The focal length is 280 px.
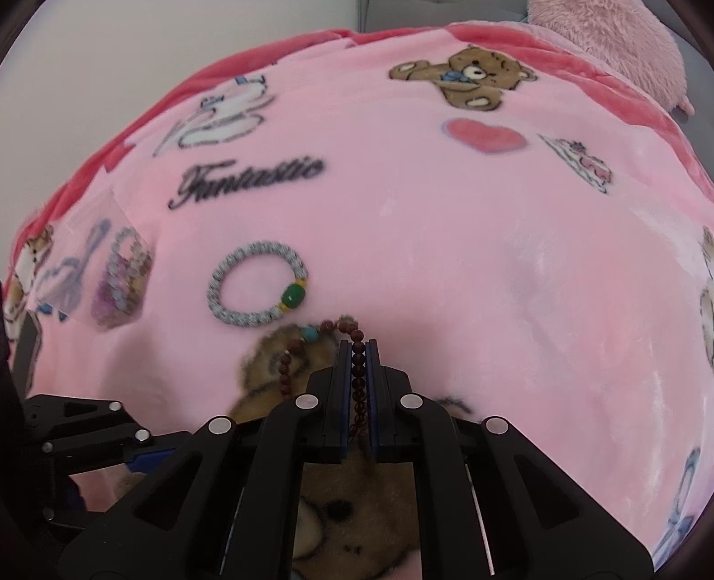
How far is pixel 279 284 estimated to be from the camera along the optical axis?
16.6cm

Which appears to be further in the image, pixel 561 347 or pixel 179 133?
pixel 179 133

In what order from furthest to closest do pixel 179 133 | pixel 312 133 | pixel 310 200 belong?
pixel 179 133, pixel 312 133, pixel 310 200

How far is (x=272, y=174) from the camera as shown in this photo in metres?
0.213

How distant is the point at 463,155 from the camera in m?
0.195

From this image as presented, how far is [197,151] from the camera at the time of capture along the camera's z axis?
0.246m

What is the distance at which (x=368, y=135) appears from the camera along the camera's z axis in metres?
0.224

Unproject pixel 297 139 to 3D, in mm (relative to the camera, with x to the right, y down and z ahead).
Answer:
(-56, -143, 235)

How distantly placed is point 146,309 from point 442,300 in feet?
0.684

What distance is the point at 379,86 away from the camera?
29.0cm

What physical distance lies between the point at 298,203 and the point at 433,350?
5.40 inches

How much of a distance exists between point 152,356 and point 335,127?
0.827ft

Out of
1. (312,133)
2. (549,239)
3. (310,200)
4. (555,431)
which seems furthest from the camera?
(312,133)

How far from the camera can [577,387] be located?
0.107 meters

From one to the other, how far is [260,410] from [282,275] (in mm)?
82

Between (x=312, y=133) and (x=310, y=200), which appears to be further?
(x=312, y=133)

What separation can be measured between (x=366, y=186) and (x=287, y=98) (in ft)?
0.696

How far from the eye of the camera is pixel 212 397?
0.134 meters

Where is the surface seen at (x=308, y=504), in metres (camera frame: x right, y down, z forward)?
(-0.022, 0.100, 0.100)

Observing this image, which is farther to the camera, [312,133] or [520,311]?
[312,133]

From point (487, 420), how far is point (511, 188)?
0.562ft

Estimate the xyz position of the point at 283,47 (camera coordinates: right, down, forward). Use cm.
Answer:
(-17.1, -56.3, 44.7)

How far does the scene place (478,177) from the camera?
0.181 metres
